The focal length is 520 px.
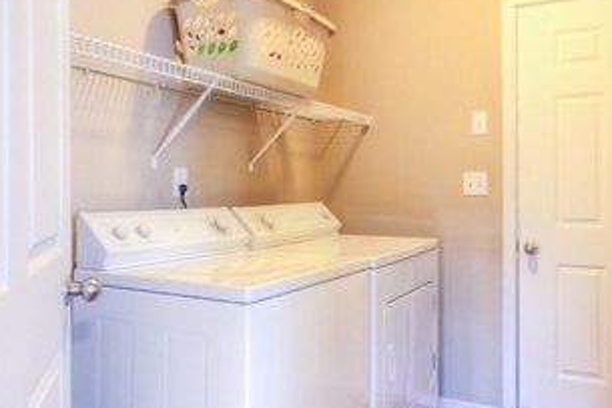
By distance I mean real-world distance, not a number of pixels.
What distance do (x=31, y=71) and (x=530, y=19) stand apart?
7.41 ft

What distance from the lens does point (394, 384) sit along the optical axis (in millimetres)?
1963

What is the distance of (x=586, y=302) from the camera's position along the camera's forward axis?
2.31m

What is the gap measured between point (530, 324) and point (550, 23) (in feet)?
4.61

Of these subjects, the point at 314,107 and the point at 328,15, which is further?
the point at 328,15

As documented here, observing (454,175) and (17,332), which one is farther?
(454,175)

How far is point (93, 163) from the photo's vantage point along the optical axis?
1714 mm

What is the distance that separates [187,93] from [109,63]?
14.7 inches

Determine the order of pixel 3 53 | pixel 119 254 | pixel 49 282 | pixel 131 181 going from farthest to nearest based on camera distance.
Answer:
pixel 131 181
pixel 119 254
pixel 49 282
pixel 3 53

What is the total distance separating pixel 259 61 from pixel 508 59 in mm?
1274

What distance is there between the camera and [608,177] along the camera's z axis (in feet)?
7.36

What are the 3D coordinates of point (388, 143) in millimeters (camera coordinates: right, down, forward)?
(444, -325, 2756)

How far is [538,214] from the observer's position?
2.39 m

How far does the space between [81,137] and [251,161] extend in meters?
0.90

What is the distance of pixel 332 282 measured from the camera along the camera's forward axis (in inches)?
61.8

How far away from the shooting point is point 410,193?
2700mm

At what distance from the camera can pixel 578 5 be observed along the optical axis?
226 cm

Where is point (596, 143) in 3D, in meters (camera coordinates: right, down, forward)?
(1.31, -0.27, 2.26)

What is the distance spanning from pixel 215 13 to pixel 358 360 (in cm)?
129

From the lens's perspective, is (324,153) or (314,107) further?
(324,153)

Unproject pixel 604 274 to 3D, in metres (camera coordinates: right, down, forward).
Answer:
(1.34, 0.31, 2.27)

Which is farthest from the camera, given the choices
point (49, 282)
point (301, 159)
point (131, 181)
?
point (301, 159)

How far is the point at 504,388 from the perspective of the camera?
249 cm
